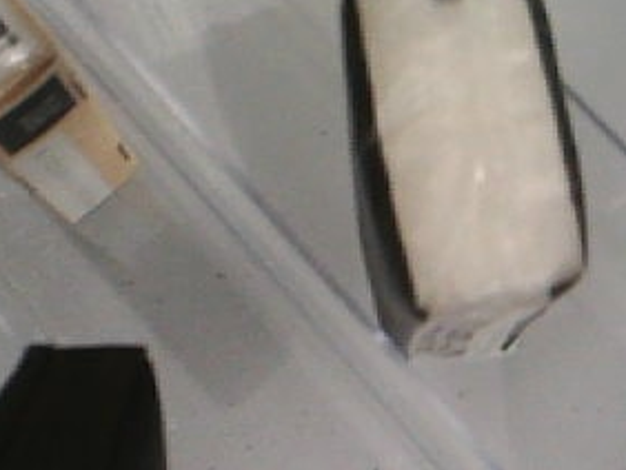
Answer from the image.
Question: Give me the range from the camera to pixel [1, 176]. Round it.
Answer: ~29 cm

Question: Can you tell me whether pixel [485, 158] or pixel [245, 136] is closer to the camera?
Answer: pixel [485, 158]

Question: So how far away from us is pixel [65, 344] in this picture? Round it.
Answer: ~28 cm

Question: Find the distance between pixel [180, 76] and the camera. Round it.
Answer: ~29 cm

